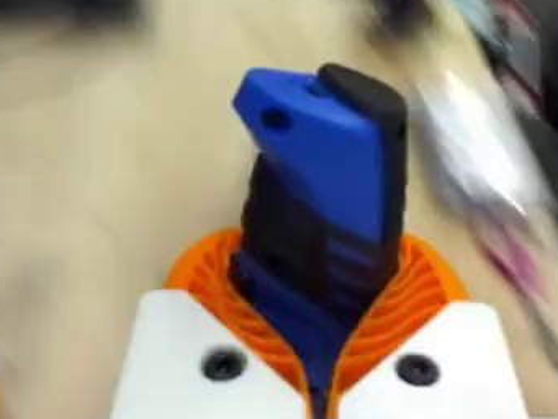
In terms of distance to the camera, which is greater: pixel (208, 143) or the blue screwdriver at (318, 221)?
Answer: pixel (208, 143)
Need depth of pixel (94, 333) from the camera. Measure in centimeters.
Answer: 51.6
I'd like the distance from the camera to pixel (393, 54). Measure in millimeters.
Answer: 829
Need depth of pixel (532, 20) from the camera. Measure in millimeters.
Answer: 2415
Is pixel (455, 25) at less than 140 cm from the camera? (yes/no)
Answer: Yes.
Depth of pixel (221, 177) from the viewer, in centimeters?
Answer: 63.9
